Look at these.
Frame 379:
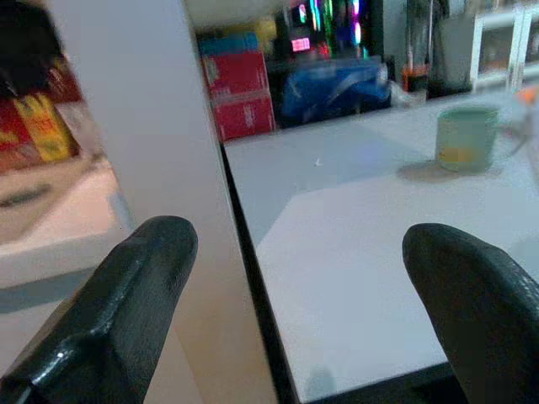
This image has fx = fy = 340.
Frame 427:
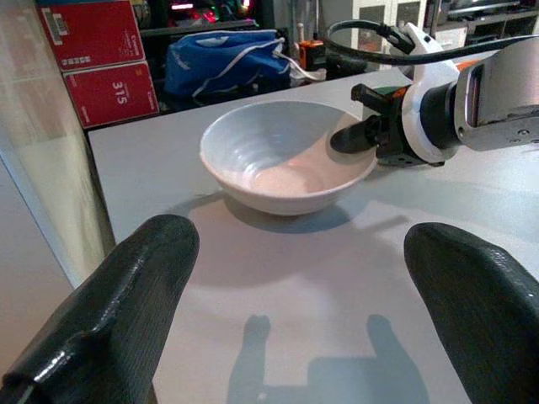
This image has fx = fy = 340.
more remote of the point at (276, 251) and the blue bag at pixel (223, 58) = the blue bag at pixel (223, 58)
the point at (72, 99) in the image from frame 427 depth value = 64.0cm
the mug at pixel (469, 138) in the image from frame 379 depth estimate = 47.3cm
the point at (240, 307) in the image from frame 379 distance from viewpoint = 40.5cm
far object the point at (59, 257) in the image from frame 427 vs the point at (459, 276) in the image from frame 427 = the point at (59, 257) in the image from frame 427
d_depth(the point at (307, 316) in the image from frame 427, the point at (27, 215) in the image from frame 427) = 7.3cm
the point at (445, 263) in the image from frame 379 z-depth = 8.2cm
